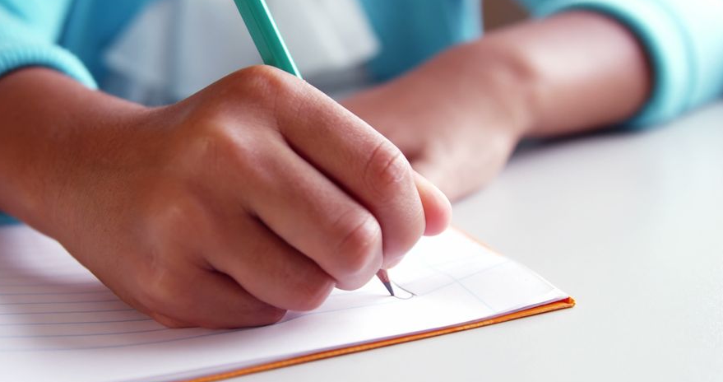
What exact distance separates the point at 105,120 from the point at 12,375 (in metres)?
0.11

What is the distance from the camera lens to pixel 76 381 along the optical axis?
0.23 m

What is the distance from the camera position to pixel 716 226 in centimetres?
37

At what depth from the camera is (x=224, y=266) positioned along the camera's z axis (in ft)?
0.84

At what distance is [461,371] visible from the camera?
25 centimetres

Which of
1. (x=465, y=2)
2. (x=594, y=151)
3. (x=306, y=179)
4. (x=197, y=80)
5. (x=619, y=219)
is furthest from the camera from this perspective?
(x=465, y=2)

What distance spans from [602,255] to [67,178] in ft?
0.74

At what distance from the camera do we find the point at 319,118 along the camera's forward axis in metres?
0.26

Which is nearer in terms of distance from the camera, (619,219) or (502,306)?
(502,306)

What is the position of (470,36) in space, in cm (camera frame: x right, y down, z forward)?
(11, -16, 79)

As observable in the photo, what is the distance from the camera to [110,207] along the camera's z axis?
0.90 ft

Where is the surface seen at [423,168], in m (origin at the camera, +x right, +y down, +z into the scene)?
(0.03, -0.01, 0.41)

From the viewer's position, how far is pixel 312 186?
0.81 feet

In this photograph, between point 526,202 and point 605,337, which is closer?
point 605,337

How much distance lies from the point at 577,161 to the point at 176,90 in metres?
0.31

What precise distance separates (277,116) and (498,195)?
203mm

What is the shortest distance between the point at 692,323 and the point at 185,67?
1.45ft

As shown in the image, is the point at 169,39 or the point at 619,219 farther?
the point at 169,39

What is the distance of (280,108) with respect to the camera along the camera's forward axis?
26 cm

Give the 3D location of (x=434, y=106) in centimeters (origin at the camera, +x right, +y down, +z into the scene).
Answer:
(4, -5, 46)

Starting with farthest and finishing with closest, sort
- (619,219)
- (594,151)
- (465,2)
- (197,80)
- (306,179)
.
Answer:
(465,2) → (197,80) → (594,151) → (619,219) → (306,179)

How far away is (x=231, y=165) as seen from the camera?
0.25 m

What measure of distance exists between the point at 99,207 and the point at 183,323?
53 millimetres
